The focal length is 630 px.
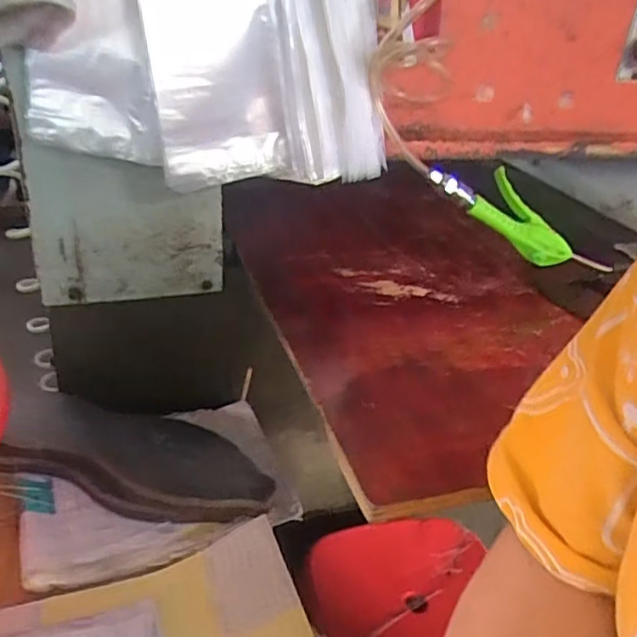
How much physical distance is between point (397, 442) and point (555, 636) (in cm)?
17.1

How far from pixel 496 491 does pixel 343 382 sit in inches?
7.19

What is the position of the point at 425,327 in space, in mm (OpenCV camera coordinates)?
(106, 9, 622)

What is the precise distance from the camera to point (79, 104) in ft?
1.82

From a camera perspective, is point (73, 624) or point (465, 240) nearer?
point (73, 624)

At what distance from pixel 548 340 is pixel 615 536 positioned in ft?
1.13

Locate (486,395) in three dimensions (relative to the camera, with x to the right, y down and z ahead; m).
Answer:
(0.138, 0.063, 0.516)

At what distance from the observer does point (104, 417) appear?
2.304 feet

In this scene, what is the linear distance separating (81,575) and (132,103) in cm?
42.8

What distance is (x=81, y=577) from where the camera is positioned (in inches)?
22.50

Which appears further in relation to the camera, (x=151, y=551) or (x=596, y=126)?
(x=596, y=126)

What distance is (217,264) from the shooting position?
70.8cm

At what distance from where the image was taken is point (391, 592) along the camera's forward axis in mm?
886

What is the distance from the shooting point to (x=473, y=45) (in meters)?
0.70

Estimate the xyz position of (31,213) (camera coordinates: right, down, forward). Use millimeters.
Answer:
(-281, -102, 613)

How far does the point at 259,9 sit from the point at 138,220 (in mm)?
237

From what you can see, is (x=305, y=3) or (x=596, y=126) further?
(x=596, y=126)

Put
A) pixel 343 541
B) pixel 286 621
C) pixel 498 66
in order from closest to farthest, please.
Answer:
pixel 286 621 → pixel 498 66 → pixel 343 541

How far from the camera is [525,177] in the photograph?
0.92 metres

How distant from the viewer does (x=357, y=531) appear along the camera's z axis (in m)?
0.94

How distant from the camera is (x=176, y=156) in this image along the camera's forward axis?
566mm

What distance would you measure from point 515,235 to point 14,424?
0.57 m

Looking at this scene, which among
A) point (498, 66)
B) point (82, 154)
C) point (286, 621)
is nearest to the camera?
point (286, 621)
